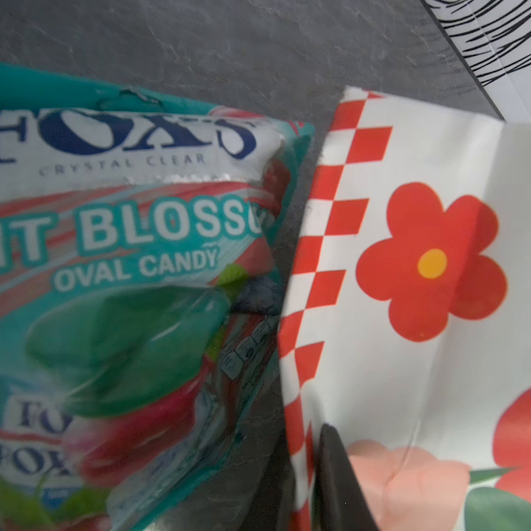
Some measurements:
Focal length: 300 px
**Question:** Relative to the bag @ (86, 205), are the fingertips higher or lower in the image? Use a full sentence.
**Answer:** In the image, the fingertips appear lower than the bag @ (86, 205).

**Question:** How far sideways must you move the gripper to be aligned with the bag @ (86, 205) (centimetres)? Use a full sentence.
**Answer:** The lateral offset of the bag @ (86, 205) from the gripper fingertips is 5.1 cm to the left.

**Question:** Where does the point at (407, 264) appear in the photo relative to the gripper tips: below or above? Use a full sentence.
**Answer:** The point at (407, 264) appears above the gripper tips in the photo.

